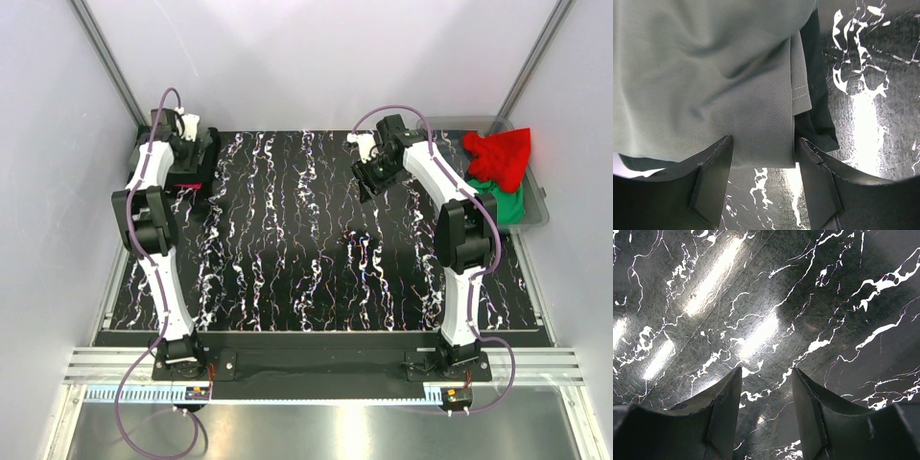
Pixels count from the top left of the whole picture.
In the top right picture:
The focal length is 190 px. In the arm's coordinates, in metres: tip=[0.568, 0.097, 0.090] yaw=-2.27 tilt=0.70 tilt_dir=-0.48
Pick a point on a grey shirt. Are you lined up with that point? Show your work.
Grey shirt: at (709, 72)
Going straight down, the gripper lands at: (764, 140)
Offset right in the image ≈ -0.046 m
Offset up in the image ≈ 0.054 m
Image right, in the arm's axes = (cos(yaw), sin(yaw)) = (cos(-2.27), sin(-2.27)) = (-0.644, -0.765)
Image up, in the arm's axes = (-sin(yaw), cos(yaw)) = (0.765, -0.644)
Move = offset right × image right + offset up × image up = -0.046 × (-0.644, -0.765) + 0.054 × (0.765, -0.644) = (0.071, 0.000) m
New position = tip + move = (0.568, 0.097) + (0.071, 0.000) = (0.639, 0.097) m
Distance to move = √(0.071² + 0.000²) = 0.071 m
Lined up (within 0.02 m)? 0.071 ≥ 0.02, so no
